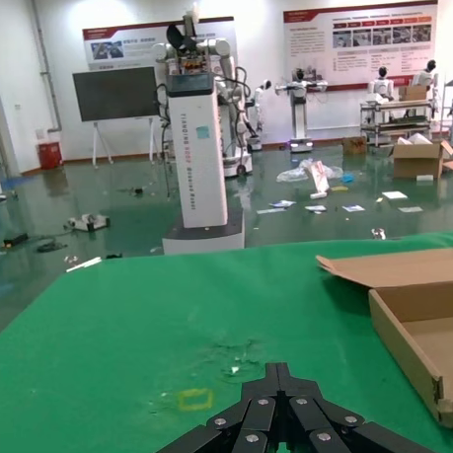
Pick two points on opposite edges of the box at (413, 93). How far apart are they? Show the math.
Physical span ≈ 39.7 cm
Opposite edges: (399, 93), (425, 93)
Apparent span = 425 - 399 = 26 px
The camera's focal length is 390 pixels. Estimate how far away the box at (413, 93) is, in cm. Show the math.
Distance from the camera = focal length * physical span / apparent span = 390 * 39.7 / 26 = 595.5 cm
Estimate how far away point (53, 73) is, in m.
6.37
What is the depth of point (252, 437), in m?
0.11
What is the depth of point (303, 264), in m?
0.74
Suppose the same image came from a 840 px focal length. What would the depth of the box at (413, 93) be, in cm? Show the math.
Distance from the camera = focal length * physical span / apparent span = 840 * 39.7 / 26 = 1282.6 cm
